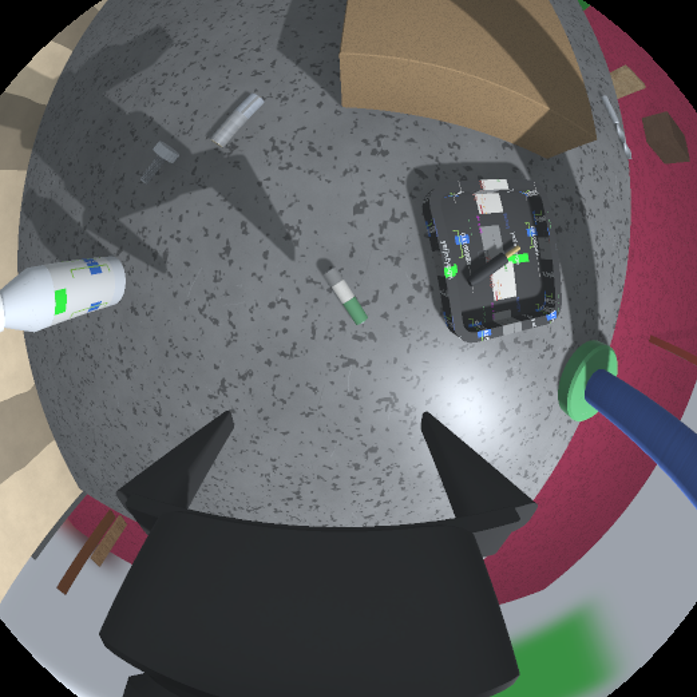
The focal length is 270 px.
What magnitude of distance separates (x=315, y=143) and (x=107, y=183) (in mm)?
216

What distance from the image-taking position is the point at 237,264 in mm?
187

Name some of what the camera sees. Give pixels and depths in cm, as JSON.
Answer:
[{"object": "bottle", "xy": [60, 294], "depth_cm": 11.2}, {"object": "plug", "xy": [491, 266], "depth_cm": 17.4}, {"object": "battery", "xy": [345, 296], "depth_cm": 18.5}, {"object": "tray", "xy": [482, 241], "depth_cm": 17.7}, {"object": "bolt", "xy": [162, 155], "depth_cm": 13.6}]

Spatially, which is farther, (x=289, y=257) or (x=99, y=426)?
(x=99, y=426)

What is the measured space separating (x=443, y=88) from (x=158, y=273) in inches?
10.22

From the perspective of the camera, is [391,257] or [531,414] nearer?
[391,257]

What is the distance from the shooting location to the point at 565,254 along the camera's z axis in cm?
17.9

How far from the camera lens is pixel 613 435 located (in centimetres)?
134.4

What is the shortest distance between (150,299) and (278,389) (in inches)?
5.77

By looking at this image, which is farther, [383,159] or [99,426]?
[99,426]

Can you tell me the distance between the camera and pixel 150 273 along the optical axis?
186 millimetres

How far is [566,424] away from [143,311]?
46.8 cm

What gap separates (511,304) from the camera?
0.629ft

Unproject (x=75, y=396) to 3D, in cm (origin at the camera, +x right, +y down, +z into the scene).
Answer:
(-38.0, 6.3, 23.0)

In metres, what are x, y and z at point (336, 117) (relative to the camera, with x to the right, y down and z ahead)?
(-0.008, -0.176, 0.150)

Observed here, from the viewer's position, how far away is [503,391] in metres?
0.220

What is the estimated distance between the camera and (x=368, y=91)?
123 millimetres

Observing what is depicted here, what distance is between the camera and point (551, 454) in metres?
0.249
